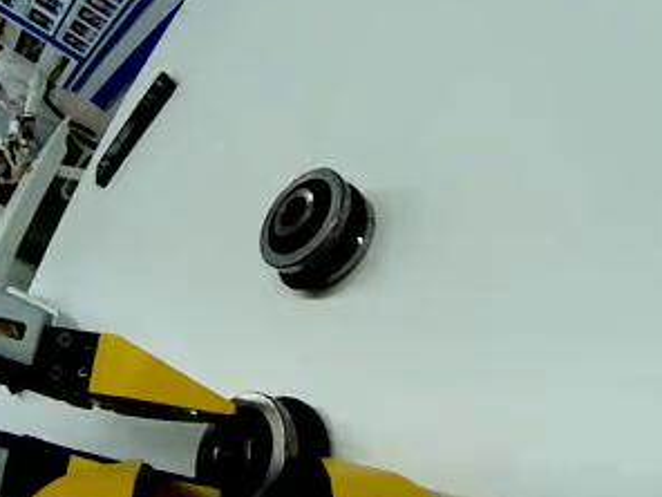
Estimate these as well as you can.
distance camera to point (285, 274):
16.9 centimeters.
distance camera to point (103, 90):
319.7 centimeters.
camera distance point (99, 68) minus point (352, 372):
281.3 centimeters.
Euclidean distance point (103, 90) to point (352, 372):
372.6 centimeters.
point (358, 79) depth (from camera):
22.6 centimeters.
depth reading for point (142, 428):
20.4 centimeters.
